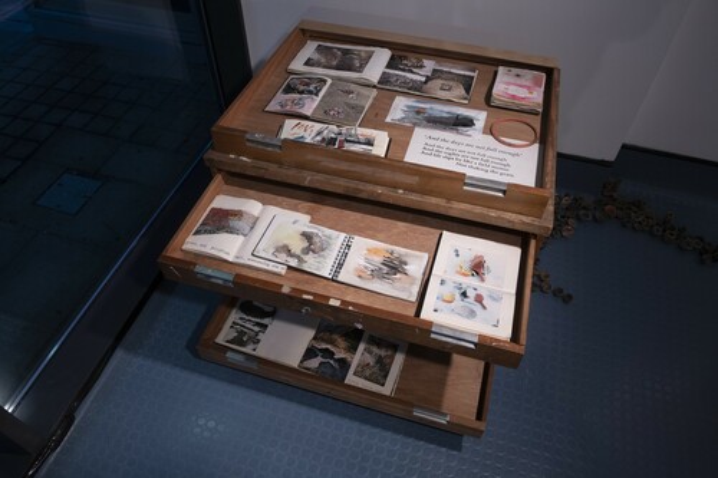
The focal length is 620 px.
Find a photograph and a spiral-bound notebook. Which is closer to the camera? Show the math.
Photograph: at (437, 116), depth: about 152.7 cm
Spiral-bound notebook: at (343, 257), depth: about 137.2 cm
Comparison: 137.2 < 152.7
Closer to the camera: spiral-bound notebook
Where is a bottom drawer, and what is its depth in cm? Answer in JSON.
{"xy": [412, 394], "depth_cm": 162.4}
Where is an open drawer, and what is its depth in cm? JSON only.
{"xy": [343, 294], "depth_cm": 132.3}
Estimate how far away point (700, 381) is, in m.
1.725
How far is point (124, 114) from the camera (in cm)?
221.0
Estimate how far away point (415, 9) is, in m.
1.867
